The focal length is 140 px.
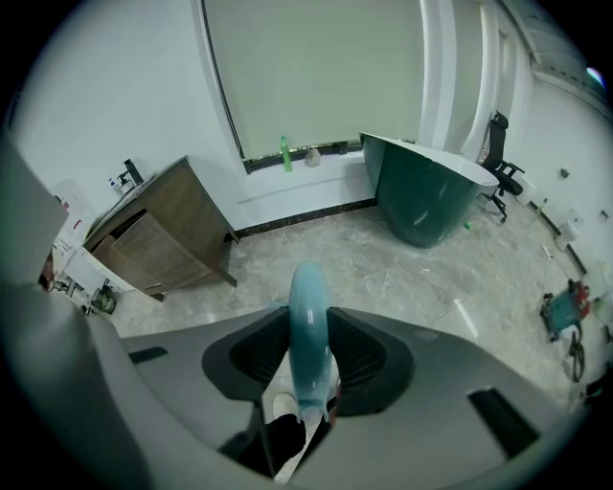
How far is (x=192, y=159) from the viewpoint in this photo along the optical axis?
667 mm

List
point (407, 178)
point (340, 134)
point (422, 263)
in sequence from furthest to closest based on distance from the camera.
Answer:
1. point (340, 134)
2. point (422, 263)
3. point (407, 178)

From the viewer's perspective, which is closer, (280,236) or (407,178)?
(407,178)

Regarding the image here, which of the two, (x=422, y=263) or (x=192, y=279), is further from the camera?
(x=422, y=263)

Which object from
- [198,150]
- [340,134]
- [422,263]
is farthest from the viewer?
[340,134]

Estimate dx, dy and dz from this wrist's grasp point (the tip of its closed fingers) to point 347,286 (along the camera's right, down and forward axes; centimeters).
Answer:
(23.2, 21.4, 70.4)

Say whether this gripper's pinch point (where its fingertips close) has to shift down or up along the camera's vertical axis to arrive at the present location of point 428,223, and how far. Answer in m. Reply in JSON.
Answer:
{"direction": "up", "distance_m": 0.148}

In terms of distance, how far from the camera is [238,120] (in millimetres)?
722

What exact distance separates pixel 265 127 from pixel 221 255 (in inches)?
40.60

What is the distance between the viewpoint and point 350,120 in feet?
2.821

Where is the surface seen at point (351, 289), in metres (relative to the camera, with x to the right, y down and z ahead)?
(0.250, 0.281, 0.796)

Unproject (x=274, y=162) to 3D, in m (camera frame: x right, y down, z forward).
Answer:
(-0.283, -0.652, 1.091)

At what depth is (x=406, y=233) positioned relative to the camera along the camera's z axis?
32.64 inches

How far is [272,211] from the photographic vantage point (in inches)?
43.48

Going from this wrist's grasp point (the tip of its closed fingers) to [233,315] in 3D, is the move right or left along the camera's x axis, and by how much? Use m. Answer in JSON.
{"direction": "left", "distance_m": 0.455}

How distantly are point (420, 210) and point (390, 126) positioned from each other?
0.877m

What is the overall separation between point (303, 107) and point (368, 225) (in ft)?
3.245

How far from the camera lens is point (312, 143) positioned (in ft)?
3.102

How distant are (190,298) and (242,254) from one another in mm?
536

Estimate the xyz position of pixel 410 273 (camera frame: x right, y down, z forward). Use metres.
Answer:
(0.646, 0.204, 0.799)

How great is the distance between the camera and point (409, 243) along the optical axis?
3.027ft

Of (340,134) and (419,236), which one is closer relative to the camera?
(419,236)

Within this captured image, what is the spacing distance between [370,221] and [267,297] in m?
0.973

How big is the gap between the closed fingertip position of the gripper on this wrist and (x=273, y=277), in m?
0.860

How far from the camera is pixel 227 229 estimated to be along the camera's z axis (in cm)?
104.9

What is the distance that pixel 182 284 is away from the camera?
0.703 metres

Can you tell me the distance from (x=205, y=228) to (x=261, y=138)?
0.703 metres
